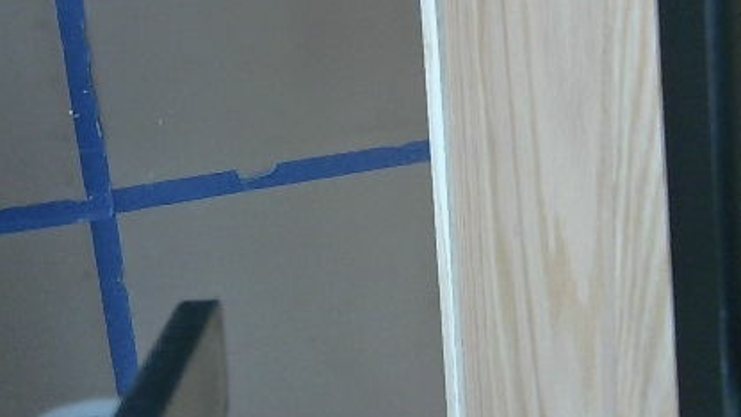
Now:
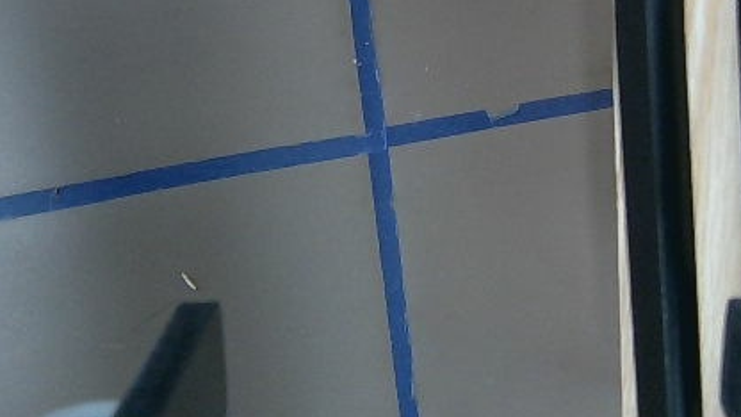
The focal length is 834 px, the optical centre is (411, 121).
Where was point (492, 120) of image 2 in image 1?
[244, 181]
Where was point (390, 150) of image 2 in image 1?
[118, 217]
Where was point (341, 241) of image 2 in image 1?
[57, 326]
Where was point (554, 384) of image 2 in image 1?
out of view
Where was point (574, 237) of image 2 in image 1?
[347, 317]
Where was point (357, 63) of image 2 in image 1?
[73, 114]
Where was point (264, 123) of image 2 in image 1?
out of view
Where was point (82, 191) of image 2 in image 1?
out of view
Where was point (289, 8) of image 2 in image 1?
out of view
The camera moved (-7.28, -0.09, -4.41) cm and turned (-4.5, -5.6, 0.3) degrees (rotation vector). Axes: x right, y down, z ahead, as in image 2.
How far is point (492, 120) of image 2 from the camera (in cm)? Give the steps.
Same point in image 1: (244, 181)
Lens distortion: small
With the camera's turn undone = (244, 181) rotated by (4.5, 5.6, -0.3) degrees = (328, 116)
Shift in x = 328 - 492 = -164 px
Pixels from centre = 328 - 411 = -83 px
Depth = (focal length × move right - pixels from centre × move ahead) / shift = (834 × (-7.28) - (-83) × (-4.41)) / (-164) = (-6071.52 - 366.03) / (-164) = -6437.55 / (-164) = 39.3 cm
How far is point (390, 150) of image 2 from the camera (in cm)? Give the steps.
Same point in image 1: (118, 217)
Lens distortion: small
With the camera's turn undone = (118, 217) rotated by (4.5, 5.6, -0.3) degrees = (209, 151)
Shift in x = 209 - 390 = -181 px
Pixels from centre = 209 - 411 = -202 px
Depth = (focal length × move right - pixels from centre × move ahead) / shift = (834 × (-7.28) - (-202) × (-4.41)) / (-181) = (-6071.52 - 890.82) / (-181) = -6962.34 / (-181) = 38.5 cm
